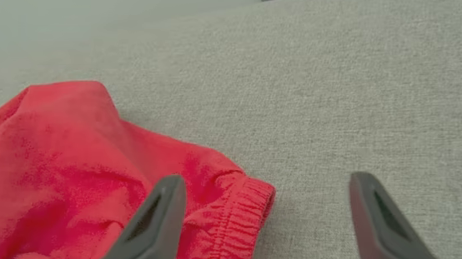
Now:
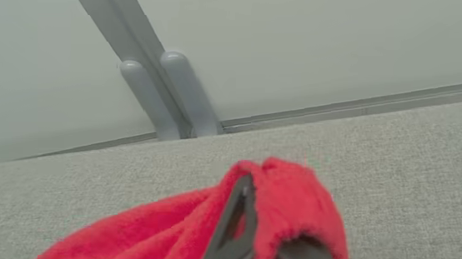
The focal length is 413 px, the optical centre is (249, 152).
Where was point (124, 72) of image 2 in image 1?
out of view
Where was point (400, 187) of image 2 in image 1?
out of view
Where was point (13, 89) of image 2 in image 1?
[161, 0]
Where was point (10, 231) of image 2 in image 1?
[212, 31]
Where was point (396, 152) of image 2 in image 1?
out of view
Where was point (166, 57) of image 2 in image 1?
out of view
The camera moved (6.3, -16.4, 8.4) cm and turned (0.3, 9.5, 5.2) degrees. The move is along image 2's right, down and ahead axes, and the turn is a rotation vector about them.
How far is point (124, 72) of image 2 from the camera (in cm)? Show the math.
Same point in image 1: out of view, so can't triangulate
Depth ≈ 62.9 cm
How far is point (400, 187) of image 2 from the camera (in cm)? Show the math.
Same point in image 1: out of view, so can't triangulate
Depth ≈ 23.9 cm
